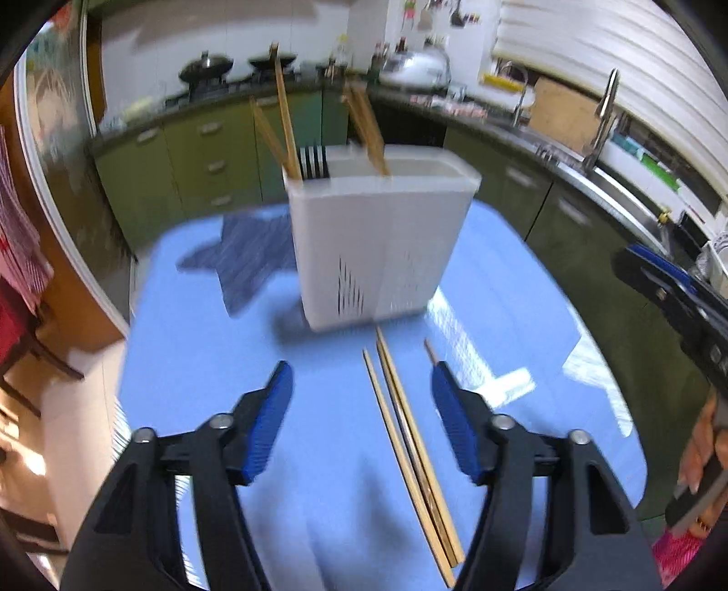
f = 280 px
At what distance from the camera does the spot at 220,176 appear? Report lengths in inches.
Around 50.4 in.
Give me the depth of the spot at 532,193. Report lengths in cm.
Somewhere near 63.5 cm.
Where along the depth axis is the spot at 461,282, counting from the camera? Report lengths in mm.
339 mm, roughly.
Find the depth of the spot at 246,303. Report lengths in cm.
Estimated at 29.4 cm.
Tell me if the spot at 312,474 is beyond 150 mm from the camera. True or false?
True
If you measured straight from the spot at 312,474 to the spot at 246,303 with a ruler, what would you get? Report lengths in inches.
I get 7.6 in.
